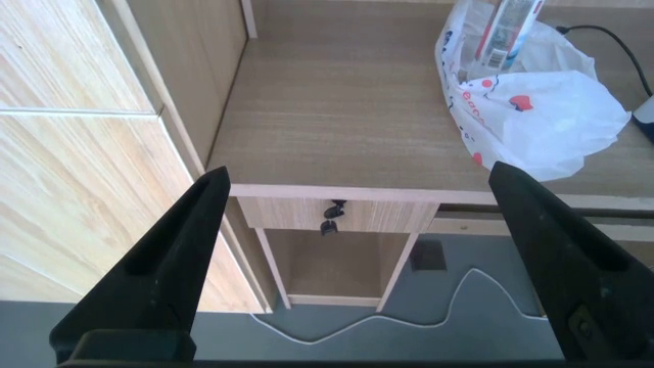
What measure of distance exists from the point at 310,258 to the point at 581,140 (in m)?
0.727

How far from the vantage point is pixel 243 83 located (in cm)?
53.5

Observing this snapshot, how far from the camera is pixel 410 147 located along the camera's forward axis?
1.529ft

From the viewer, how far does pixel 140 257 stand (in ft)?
0.284

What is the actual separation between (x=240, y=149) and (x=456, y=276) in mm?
894

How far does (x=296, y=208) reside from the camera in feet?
1.608

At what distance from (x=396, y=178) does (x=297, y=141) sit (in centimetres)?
14.5

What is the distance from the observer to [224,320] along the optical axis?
1005 millimetres

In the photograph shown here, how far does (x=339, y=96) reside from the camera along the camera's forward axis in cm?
52.1

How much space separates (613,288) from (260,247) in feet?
2.372

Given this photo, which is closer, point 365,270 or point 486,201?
point 486,201

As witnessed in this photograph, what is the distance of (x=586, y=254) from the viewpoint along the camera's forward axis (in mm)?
88

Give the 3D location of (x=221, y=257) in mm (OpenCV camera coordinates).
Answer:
(-199, 111, 625)

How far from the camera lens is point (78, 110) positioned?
1.101ft

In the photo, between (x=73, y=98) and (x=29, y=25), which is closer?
(x=29, y=25)

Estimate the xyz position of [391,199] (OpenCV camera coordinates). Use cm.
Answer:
(8.3, 0.4, 44.0)

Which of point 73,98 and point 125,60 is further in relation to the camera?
point 73,98

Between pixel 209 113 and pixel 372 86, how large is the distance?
0.833 feet

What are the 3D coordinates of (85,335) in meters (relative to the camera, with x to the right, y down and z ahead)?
(-0.048, 0.027, 0.066)

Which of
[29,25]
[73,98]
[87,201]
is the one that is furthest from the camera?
[87,201]

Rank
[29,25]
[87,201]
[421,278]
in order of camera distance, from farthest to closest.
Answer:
[421,278]
[87,201]
[29,25]

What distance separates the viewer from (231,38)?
0.522m

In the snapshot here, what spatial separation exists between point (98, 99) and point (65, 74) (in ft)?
0.104
